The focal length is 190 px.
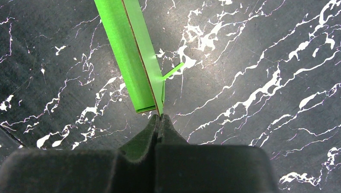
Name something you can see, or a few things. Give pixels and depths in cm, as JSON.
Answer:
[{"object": "paper box", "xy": [125, 46], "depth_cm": 14.0}]

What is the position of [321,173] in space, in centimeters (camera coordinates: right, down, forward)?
(23.7, 12.0, 29.1)

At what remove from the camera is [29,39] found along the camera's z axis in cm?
21.3

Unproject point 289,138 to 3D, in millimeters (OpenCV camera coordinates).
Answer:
(173, 61, 269)

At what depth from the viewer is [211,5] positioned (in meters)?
0.21

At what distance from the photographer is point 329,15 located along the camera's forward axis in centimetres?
22.1

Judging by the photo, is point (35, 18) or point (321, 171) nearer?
point (35, 18)

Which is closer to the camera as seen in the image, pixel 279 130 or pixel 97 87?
pixel 97 87

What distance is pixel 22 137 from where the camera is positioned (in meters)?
0.25

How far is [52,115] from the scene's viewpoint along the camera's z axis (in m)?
0.24

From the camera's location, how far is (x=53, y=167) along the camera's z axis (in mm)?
31

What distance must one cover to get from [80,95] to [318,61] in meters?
0.31

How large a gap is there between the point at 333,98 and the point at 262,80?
0.11 m

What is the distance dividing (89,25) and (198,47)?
0.422 feet

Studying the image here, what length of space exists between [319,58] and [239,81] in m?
0.11

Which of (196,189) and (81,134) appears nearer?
(196,189)

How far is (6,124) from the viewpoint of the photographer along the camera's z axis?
9.51 inches

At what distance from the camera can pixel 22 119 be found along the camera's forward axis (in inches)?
9.48
